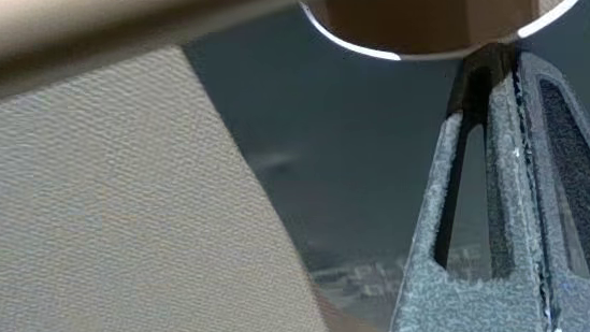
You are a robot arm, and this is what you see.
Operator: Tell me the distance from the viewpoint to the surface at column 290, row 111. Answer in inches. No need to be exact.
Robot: about 5in
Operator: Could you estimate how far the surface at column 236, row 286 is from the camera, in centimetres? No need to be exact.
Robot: about 24cm
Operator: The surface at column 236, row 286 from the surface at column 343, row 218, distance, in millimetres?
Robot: about 95mm
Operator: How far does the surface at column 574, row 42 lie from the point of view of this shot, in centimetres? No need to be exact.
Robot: about 12cm
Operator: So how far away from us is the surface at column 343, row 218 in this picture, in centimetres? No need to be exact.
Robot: about 15cm
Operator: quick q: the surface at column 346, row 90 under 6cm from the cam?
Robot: no
